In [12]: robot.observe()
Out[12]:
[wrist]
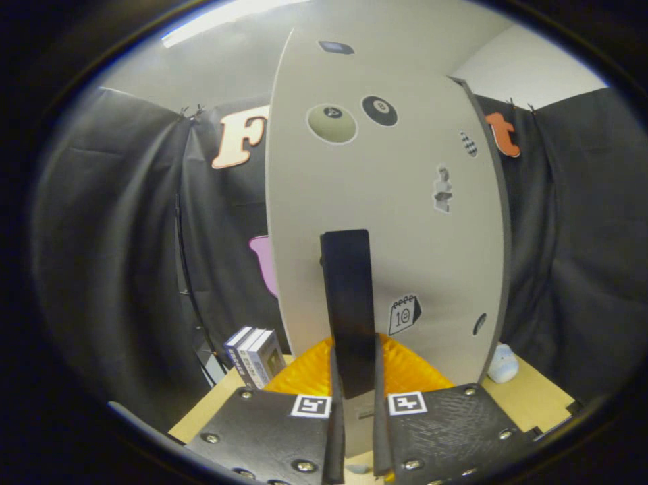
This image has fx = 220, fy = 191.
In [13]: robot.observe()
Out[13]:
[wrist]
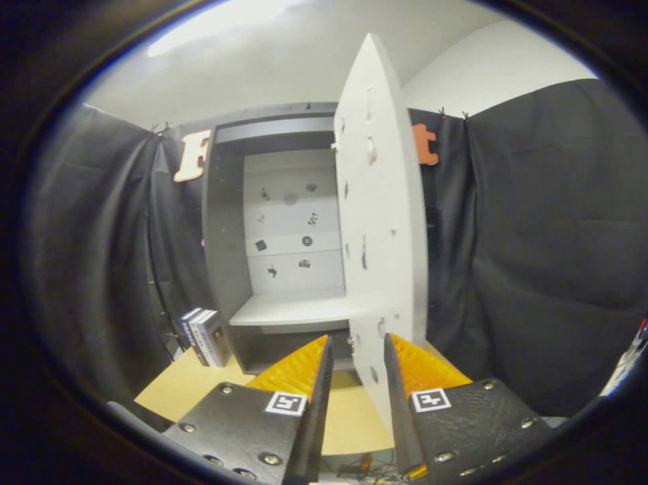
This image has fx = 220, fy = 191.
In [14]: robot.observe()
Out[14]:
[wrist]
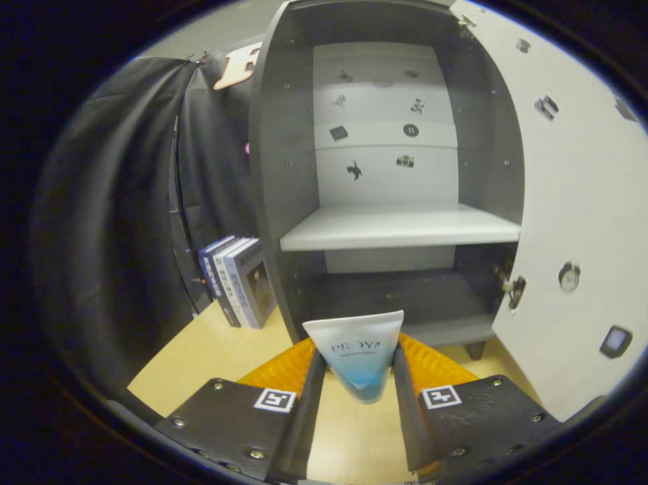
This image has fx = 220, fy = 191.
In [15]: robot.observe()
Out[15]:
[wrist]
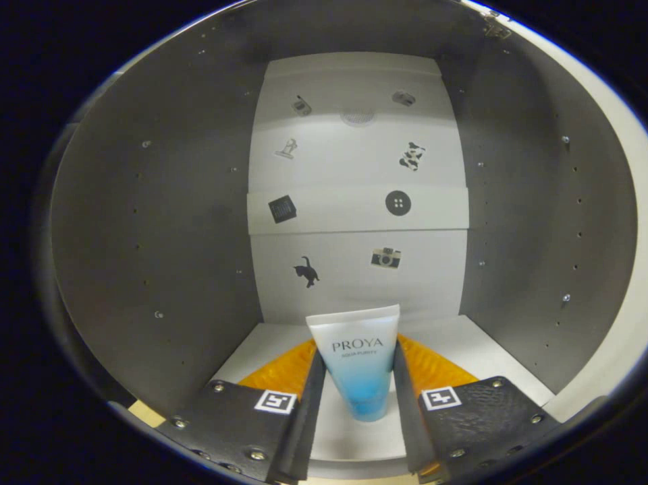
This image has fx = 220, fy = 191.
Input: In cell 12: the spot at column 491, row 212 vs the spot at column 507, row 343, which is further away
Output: Comparing how far the spot at column 491, row 212 and the spot at column 507, row 343 are from the camera, the farther is the spot at column 507, row 343.
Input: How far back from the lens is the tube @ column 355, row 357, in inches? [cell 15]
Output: Seen from the camera, the tube @ column 355, row 357 lies at a depth of 4.2 inches.
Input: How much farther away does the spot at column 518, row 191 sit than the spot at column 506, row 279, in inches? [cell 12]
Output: From the camera, the spot at column 518, row 191 is more distant than the spot at column 506, row 279 by 15.1 inches.
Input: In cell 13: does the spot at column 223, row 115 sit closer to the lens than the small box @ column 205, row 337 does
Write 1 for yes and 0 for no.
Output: 0
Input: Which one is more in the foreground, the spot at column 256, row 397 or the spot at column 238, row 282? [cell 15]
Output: Weighing the spot at column 256, row 397 against the spot at column 238, row 282 for camera distance, the nearer is the spot at column 256, row 397.
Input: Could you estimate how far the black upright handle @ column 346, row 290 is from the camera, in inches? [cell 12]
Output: Seen from the camera, the black upright handle @ column 346, row 290 lies at a depth of 5.3 inches.
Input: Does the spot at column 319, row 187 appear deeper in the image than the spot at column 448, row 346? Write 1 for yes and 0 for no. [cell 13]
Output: 0
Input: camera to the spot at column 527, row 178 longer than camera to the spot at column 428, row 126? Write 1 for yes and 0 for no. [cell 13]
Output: 0
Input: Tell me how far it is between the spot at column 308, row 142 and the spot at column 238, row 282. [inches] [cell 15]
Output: In the real scene, the spot at column 308, row 142 and the spot at column 238, row 282 are separated by 10.5 inches, point to point.
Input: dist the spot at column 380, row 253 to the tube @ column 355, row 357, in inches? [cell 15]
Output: The straight-line distance between the spot at column 380, row 253 and the tube @ column 355, row 357 is 8.9 inches.
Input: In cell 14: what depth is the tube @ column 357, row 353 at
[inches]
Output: The photo places the tube @ column 357, row 353 at a depth of 4.2 inches.
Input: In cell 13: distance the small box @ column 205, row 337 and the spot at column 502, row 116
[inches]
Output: From the small box @ column 205, row 337 to the spot at column 502, row 116 it is 69.5 inches.
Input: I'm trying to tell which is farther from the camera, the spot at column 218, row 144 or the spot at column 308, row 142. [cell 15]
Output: Of the spot at column 218, row 144 and the spot at column 308, row 142, the one with the larger depth is the spot at column 308, row 142.
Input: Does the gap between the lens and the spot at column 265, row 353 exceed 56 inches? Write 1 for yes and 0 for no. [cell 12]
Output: 0
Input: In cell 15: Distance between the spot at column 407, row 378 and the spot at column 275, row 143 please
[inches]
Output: From the spot at column 407, row 378 to the spot at column 275, row 143 it is 14.8 inches.
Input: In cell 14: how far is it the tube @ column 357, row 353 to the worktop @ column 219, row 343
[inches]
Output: The tube @ column 357, row 353 and the worktop @ column 219, row 343 sit about 22.5 inches from each other.
